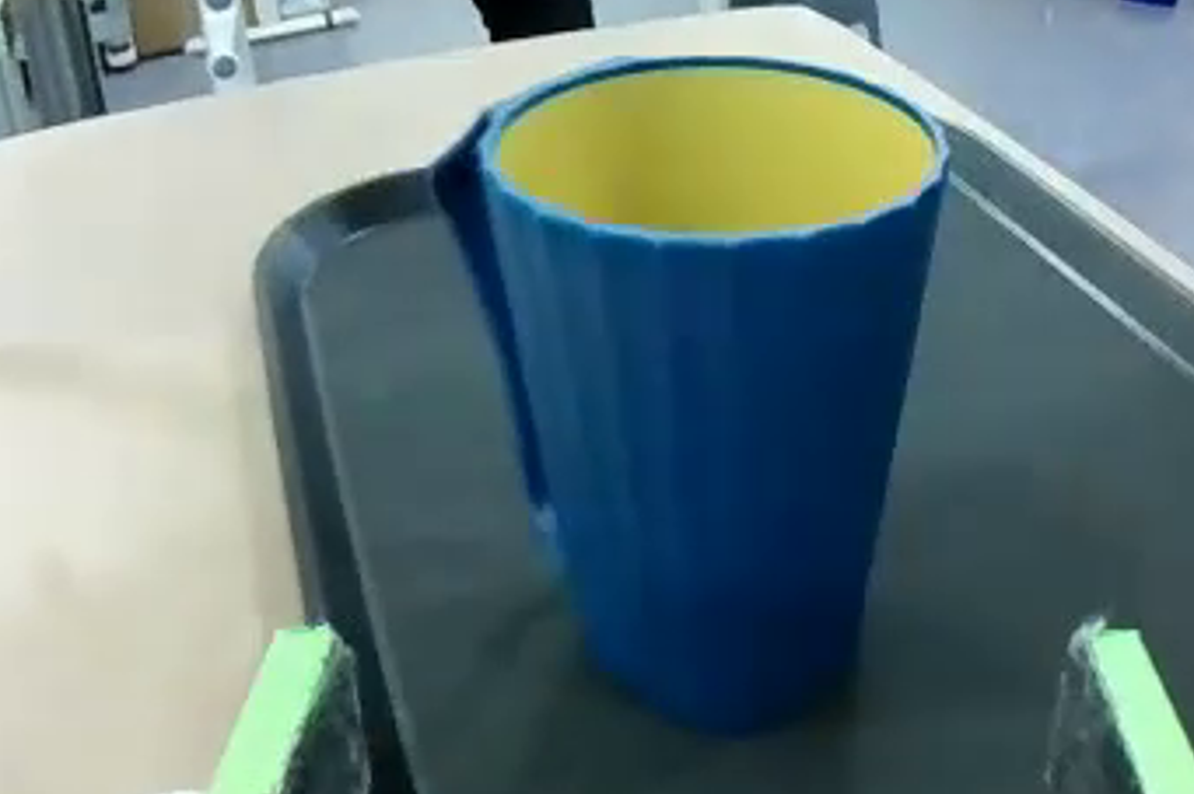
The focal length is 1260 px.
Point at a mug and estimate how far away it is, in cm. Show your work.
Location: (663, 166)
Opposite edges: (599, 660), (712, 62)
Size in pixels = √((712 - 599)² + (660 - 62)²) = 609 px
True size ≈ 12.7 cm
Depth = focal length × true size / size in pixels = 1260 × 12.7 / 609 = 26.3 cm
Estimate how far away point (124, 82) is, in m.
2.929
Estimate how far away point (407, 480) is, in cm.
32.0
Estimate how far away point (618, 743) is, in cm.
24.9
